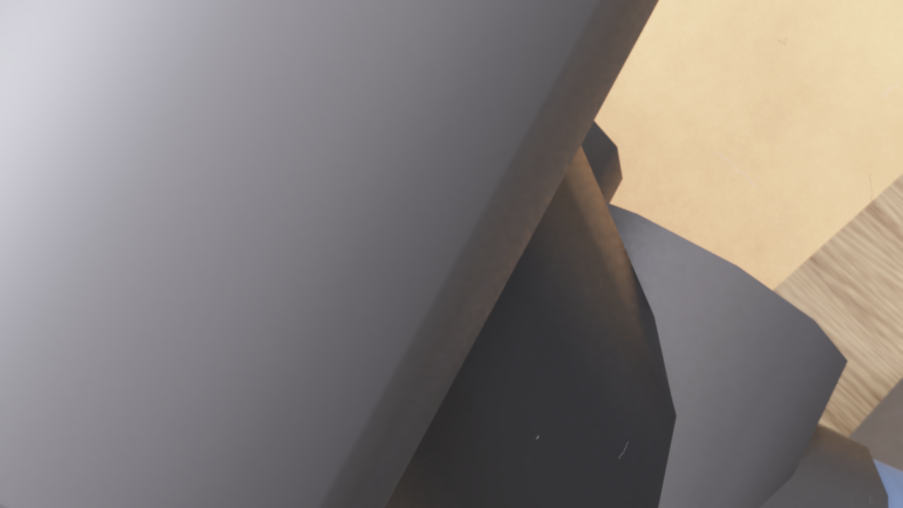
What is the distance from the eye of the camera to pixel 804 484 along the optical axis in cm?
26.2

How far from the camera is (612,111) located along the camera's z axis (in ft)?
1.455

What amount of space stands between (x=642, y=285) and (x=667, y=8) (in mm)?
238

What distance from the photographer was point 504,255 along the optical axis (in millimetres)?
144

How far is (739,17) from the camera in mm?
451

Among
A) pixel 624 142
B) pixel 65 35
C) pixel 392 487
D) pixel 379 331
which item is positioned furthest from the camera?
pixel 624 142

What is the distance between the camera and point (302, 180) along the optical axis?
110 millimetres

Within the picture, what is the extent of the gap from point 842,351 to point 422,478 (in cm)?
124.2

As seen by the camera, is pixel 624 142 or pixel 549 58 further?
pixel 624 142

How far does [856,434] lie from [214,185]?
1300 millimetres

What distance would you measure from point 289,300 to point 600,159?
19.2cm

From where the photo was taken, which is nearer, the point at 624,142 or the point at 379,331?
the point at 379,331

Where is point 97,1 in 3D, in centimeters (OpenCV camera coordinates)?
(-3.2, -2.2, 10.2)

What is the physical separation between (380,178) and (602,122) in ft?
1.100

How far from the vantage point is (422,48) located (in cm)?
11.6

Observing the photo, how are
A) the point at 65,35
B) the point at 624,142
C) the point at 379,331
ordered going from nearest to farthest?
the point at 65,35
the point at 379,331
the point at 624,142

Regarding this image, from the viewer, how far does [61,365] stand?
0.102 meters

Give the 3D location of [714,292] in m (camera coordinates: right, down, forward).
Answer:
(0.055, 0.008, 0.241)

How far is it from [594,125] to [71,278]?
0.203 meters

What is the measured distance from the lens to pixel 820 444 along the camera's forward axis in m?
0.276

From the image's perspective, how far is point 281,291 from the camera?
4.38 inches

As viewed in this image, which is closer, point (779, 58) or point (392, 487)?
point (392, 487)

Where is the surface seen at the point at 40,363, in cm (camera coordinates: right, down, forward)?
(-3.6, 1.0, 10.1)
